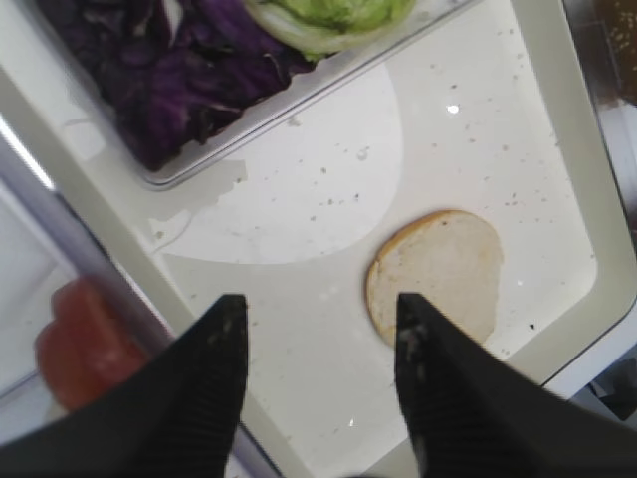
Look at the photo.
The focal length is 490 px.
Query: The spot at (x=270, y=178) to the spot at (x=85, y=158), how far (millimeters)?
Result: 81mm.
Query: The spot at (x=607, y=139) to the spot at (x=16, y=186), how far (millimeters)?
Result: 299mm.
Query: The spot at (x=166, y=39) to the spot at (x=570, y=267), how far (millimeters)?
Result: 281mm.
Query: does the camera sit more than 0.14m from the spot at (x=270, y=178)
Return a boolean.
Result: True
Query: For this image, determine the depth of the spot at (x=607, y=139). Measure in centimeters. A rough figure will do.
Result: 28cm.
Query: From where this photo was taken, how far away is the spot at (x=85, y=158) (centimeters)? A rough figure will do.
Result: 21cm.
